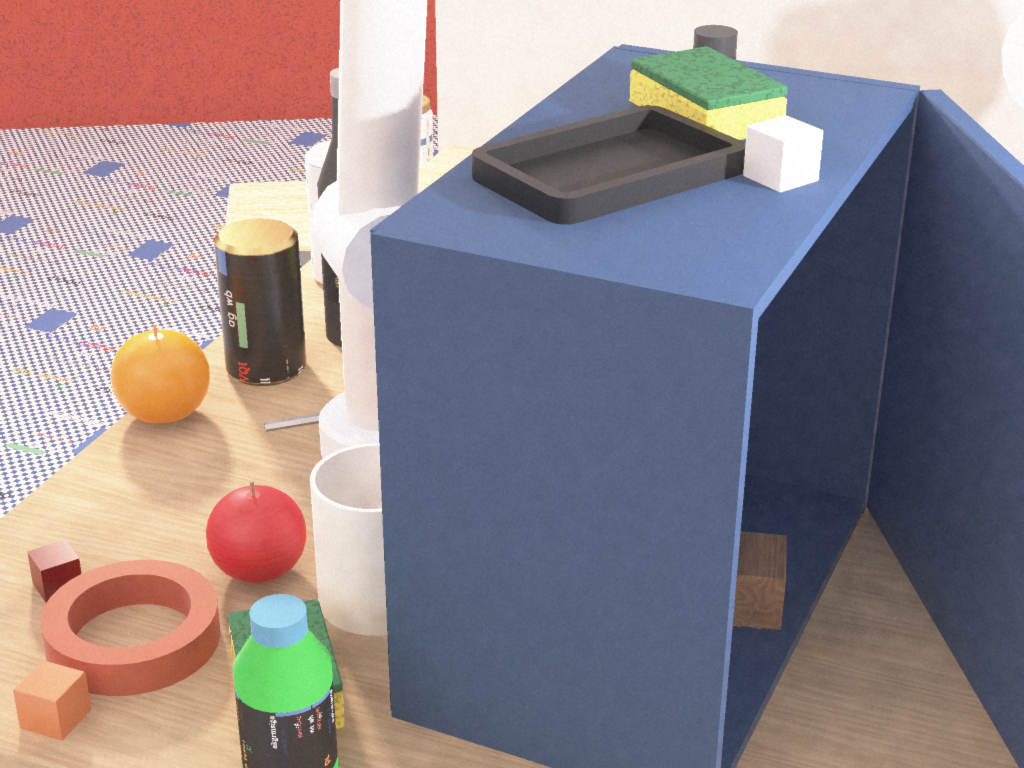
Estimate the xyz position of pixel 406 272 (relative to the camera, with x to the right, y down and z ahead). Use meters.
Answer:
(-0.053, -0.056, 0.832)

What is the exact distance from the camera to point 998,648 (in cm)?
96.0

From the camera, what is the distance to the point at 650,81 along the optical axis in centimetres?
97.5

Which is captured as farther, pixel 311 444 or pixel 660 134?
pixel 311 444

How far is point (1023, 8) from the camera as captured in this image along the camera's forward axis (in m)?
1.517

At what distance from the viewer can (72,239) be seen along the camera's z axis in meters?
3.778

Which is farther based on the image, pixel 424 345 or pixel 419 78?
pixel 419 78

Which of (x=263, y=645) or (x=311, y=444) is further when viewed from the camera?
(x=311, y=444)

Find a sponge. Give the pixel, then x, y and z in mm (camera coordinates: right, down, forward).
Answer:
[707,89], at (111, -168, 941)

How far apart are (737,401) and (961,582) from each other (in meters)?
0.303

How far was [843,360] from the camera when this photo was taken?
1.128 meters

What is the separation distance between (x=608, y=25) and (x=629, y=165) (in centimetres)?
80.9

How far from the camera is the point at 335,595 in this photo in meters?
1.046

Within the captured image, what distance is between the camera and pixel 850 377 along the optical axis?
1.131 m

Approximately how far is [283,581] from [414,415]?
0.276m

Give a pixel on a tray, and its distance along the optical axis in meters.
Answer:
[607, 163], 0.908 meters

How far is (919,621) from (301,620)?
16.56 inches

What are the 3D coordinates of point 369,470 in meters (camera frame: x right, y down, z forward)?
(-0.093, 0.057, 1.082)

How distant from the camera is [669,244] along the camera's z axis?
32.34 inches
